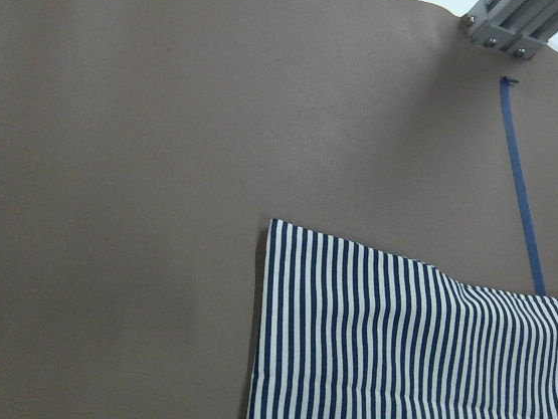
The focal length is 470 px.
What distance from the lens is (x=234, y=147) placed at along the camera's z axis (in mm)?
293

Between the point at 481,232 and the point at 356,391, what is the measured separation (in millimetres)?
151

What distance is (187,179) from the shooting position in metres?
0.275

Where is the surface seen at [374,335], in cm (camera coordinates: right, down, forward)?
(5.6, 7.3, 27.3)

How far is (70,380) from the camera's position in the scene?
21.8cm

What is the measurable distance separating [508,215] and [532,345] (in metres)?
0.095

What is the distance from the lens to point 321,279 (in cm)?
27.7

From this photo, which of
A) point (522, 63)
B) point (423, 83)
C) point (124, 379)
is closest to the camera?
point (124, 379)

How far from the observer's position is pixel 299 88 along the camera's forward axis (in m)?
0.328

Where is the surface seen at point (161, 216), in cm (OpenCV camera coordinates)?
(-6.6, 0.4, 26.2)

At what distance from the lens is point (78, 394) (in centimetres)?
21.7

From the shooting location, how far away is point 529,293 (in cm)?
33.0

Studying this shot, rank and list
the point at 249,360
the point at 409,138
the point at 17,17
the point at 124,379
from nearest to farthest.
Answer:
the point at 124,379 < the point at 249,360 < the point at 17,17 < the point at 409,138

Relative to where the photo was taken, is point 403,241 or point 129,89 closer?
point 129,89

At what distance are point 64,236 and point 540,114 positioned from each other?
388 millimetres

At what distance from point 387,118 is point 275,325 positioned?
0.178 metres

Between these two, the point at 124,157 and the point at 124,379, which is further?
the point at 124,157

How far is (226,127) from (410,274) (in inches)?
5.87

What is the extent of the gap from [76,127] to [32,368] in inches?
5.10

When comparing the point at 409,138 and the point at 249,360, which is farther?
the point at 409,138

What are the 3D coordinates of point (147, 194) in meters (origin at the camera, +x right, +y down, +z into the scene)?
(-0.074, -0.009, 0.263)

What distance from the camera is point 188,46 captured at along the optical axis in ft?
1.020

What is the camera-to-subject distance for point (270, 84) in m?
0.321
